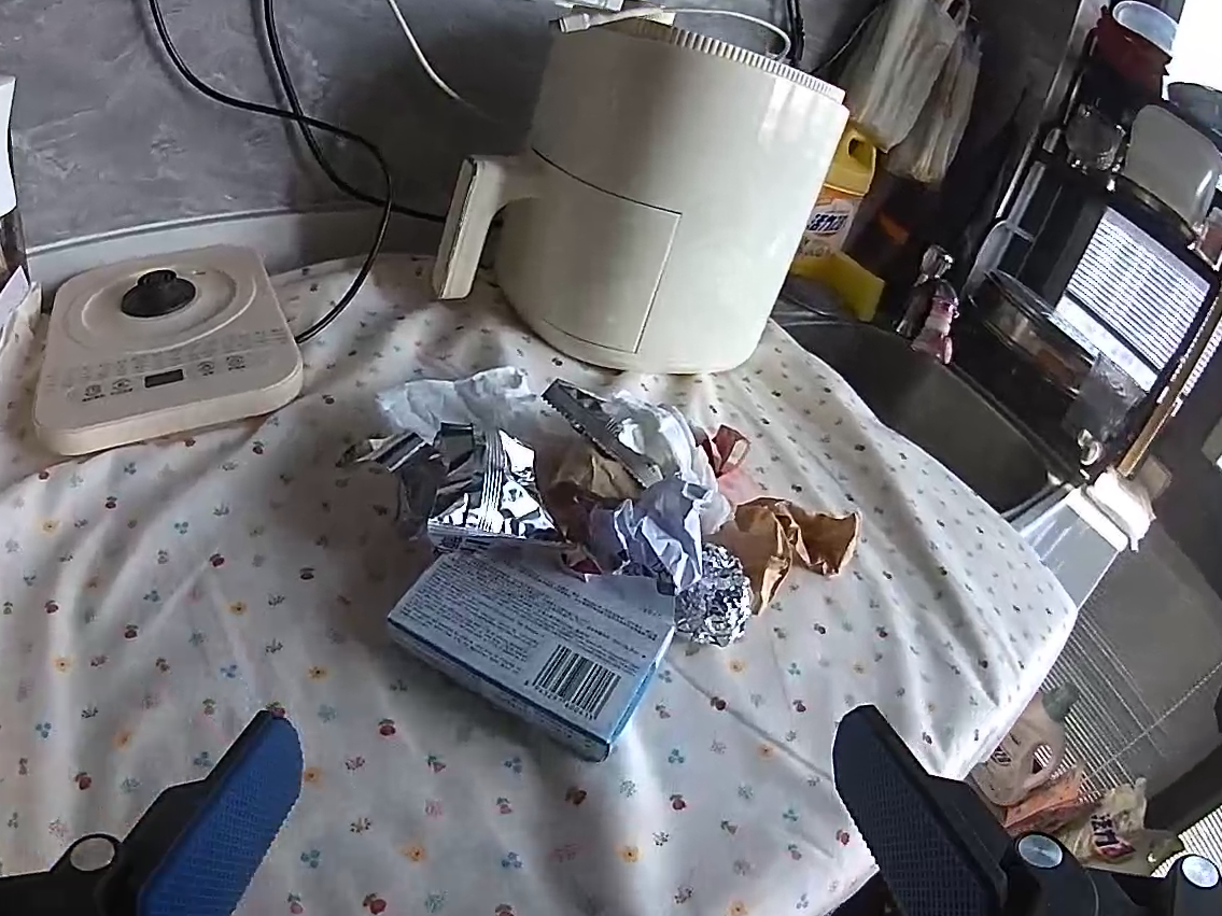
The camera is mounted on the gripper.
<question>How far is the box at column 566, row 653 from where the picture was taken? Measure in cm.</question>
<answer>Around 26.0 cm</answer>
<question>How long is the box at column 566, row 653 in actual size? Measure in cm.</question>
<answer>Around 10.4 cm</answer>
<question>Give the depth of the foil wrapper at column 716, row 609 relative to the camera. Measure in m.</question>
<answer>Around 0.292 m</answer>
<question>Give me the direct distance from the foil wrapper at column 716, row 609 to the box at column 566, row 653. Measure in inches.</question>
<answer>Around 3.0 in</answer>
